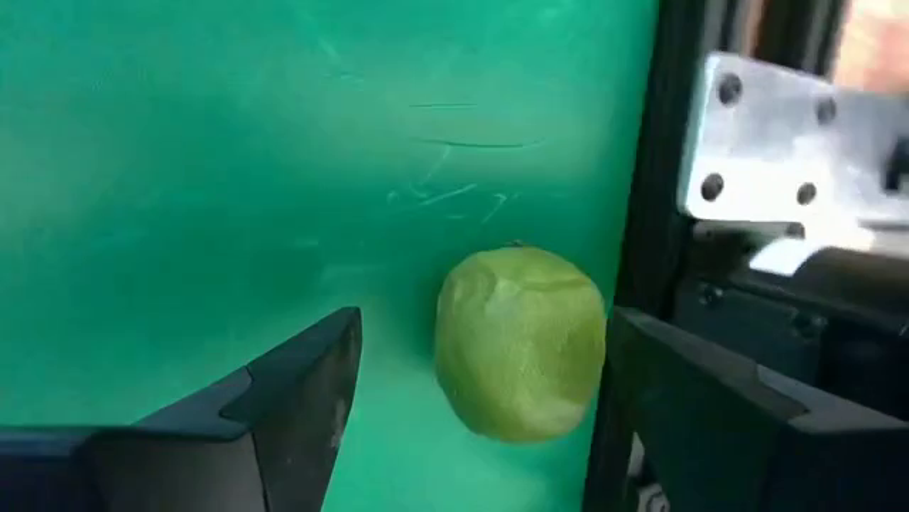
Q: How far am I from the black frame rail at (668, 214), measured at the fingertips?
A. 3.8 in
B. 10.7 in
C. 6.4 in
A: A
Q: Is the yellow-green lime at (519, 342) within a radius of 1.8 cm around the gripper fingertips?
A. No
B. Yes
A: B
